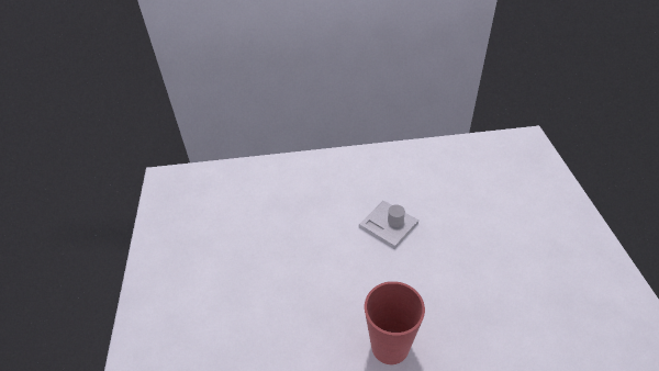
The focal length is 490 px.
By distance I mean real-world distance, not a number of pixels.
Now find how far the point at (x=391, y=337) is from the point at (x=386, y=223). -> about 24.3 cm
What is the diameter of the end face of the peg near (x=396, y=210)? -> about 2.5 cm
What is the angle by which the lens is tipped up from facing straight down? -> about 45 deg
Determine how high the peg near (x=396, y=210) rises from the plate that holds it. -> about 2.3 cm
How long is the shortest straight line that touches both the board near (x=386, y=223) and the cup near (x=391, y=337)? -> about 12.8 cm
